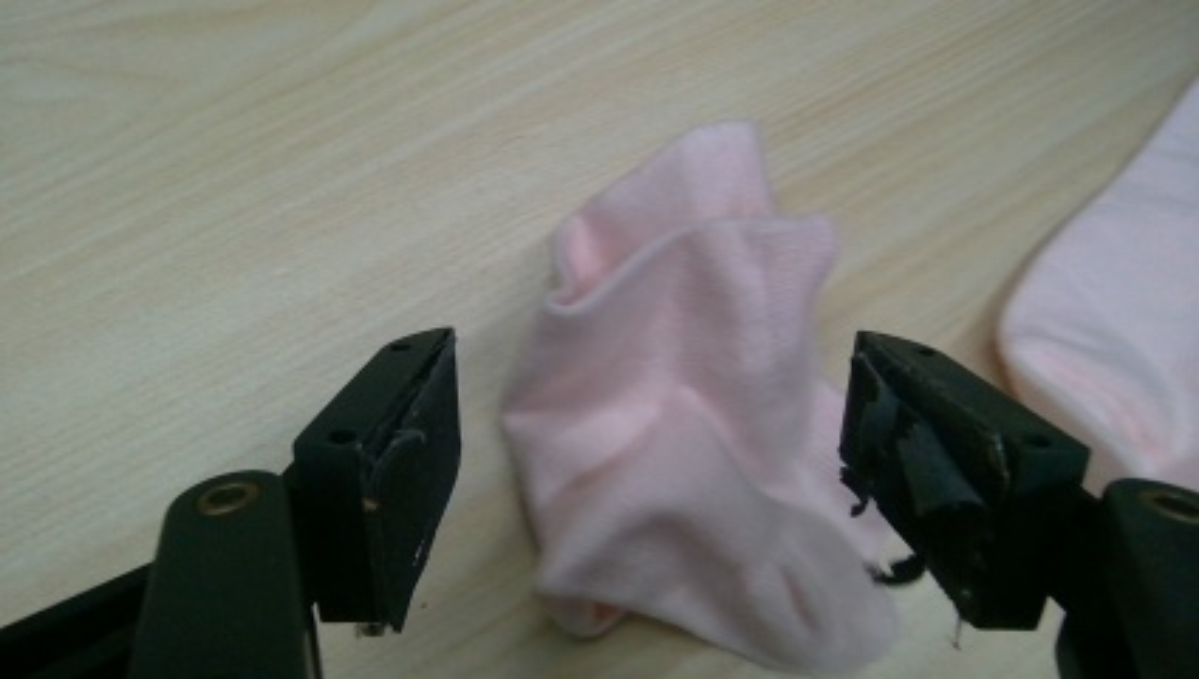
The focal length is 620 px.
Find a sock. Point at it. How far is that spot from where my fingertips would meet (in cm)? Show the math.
Where the fingertips would meet: at (652, 380), depth ~ 11.4 cm
Sock: at (671, 414), depth ~ 12.4 cm
Forward = object depth - fingertip depth = 12.4 - 11.4 = 1.0 cm
Right of the fingertips ~ 0.5 cm
Down from the fingertips ~ 0.8 cm
Distance = sqrt(forward**2 + right**2 + down**2) = sqrt(1.0**2 + 0.5**2 + 0.8**2) = 1.4 cm
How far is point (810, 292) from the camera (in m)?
0.120
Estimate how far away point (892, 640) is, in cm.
12.2
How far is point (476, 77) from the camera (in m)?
0.161
